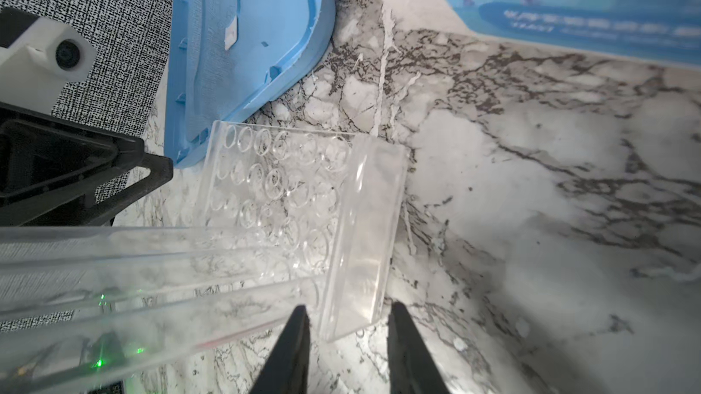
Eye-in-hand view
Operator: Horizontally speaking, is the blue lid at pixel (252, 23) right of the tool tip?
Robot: No.
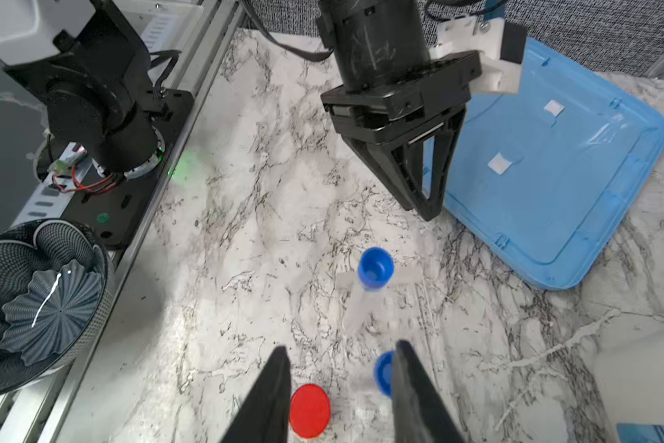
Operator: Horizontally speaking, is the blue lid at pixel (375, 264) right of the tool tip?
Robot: Yes.
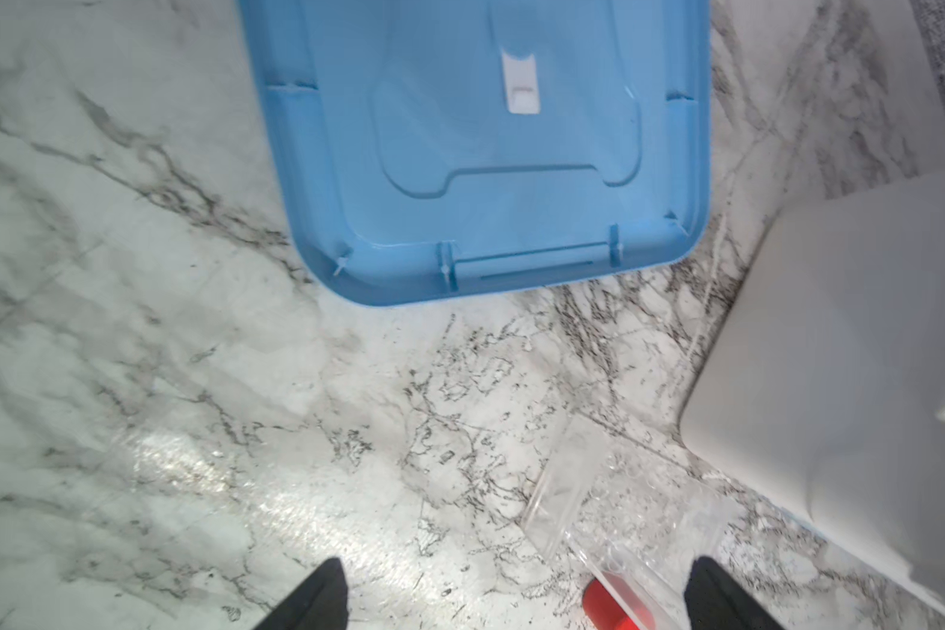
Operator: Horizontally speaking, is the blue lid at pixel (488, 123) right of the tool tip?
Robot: No.
